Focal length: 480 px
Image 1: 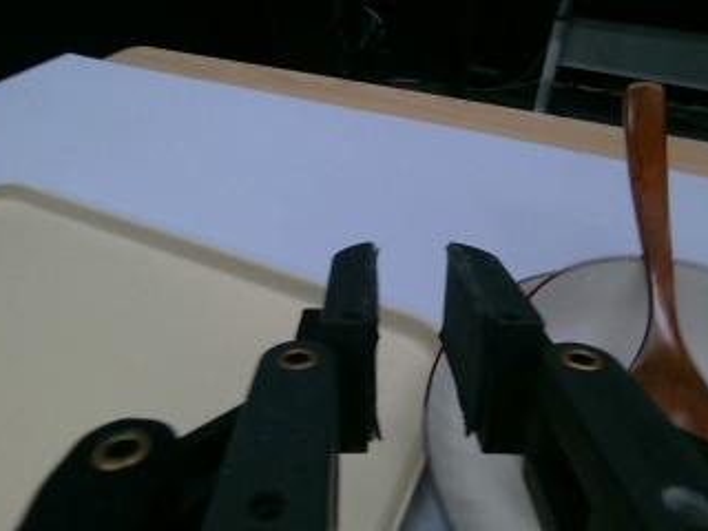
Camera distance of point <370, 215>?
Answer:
33.6 cm
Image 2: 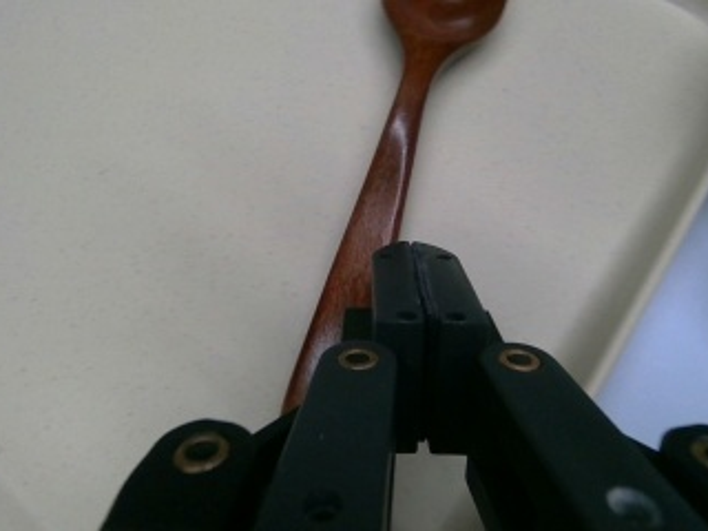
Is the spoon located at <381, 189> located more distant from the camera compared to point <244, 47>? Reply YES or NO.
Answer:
NO
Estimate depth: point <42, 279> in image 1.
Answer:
30.5 cm
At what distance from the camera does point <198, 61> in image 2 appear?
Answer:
15.2 cm
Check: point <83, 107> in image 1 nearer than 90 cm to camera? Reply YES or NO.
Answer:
YES
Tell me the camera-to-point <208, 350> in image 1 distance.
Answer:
25.7 cm
